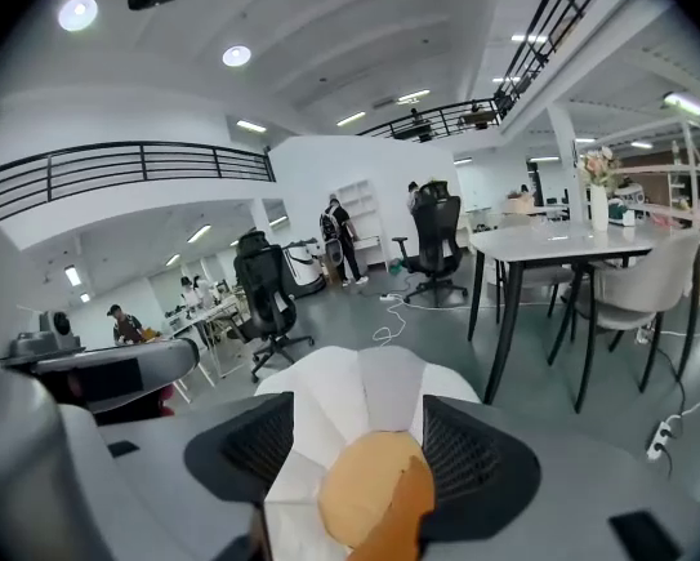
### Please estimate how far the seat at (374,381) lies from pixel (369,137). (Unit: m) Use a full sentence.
Measured in 3D, the distance from the seat at (374,381) to pixel (369,137) is 4.39 meters.

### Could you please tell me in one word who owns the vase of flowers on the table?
Unknown

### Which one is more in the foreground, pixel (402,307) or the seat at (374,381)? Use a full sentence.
From the camera's viewpoint, the closer of pixel (402,307) and the seat at (374,381) is the seat at (374,381).

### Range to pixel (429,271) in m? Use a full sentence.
Pixel (429,271) lies at roughly 1.75 meters from the camera.

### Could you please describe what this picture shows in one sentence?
It is a wide-angle view of a bright, white two-level workspace with chairs, tables and several people, seen past a robot's gripper in the foreground.

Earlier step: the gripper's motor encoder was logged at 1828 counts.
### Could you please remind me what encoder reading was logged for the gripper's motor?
The logged encoder reading was 1828 counts.

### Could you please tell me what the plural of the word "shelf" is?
The plural is "shelves".

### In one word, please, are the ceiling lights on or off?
On

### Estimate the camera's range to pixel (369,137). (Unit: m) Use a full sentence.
In this image, the depth of pixel (369,137) is roughly 3.54 meters.

